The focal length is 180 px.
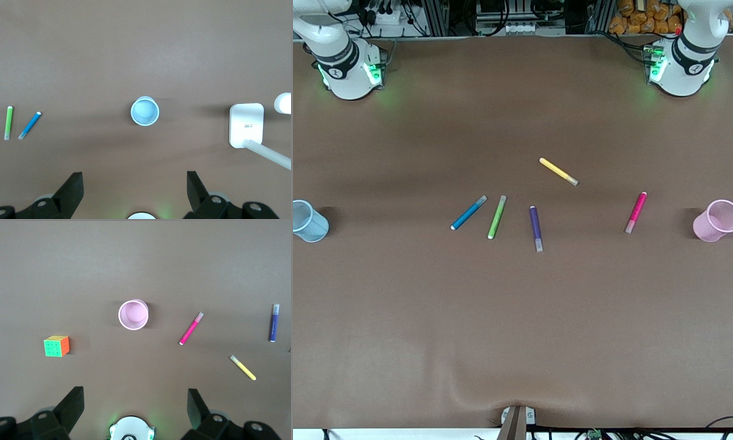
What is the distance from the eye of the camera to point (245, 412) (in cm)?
70.8

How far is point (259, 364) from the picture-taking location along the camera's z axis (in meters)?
0.65

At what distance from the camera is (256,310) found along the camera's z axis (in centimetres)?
60.4

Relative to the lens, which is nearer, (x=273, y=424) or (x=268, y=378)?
(x=268, y=378)

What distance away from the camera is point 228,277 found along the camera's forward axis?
58.0 centimetres

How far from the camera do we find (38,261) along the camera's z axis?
597mm

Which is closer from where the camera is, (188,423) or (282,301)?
(282,301)

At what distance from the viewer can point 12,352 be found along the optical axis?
0.69 m

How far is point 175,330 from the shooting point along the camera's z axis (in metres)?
0.64

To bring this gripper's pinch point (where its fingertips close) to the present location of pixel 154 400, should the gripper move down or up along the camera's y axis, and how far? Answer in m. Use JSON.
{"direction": "down", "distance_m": 0.213}

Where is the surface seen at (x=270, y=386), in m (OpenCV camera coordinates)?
(0.478, 0.207, 0.674)

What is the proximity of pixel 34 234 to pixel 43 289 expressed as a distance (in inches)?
6.81

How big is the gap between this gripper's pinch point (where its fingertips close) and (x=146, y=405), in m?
0.61

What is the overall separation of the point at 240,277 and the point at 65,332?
2.112 feet

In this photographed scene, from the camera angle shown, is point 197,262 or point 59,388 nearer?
point 197,262

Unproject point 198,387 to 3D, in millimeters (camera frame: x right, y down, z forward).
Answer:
(203, 212, 689)

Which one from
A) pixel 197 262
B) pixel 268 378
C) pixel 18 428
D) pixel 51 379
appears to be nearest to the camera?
pixel 18 428

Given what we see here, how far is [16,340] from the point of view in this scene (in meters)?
0.67

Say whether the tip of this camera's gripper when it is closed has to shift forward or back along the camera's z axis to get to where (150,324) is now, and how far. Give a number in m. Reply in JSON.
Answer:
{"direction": "forward", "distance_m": 0.470}

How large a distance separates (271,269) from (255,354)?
0.971 feet

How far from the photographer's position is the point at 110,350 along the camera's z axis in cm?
66.7

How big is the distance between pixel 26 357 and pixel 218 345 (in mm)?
739

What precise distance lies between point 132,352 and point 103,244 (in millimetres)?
383

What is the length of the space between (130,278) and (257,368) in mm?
571

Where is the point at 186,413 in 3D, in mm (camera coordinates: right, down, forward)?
(165, 332, 724)

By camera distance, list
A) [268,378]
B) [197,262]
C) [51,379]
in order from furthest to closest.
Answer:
[51,379], [268,378], [197,262]

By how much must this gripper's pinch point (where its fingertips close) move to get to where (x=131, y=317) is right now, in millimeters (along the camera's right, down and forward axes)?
(-45, -117, 459)
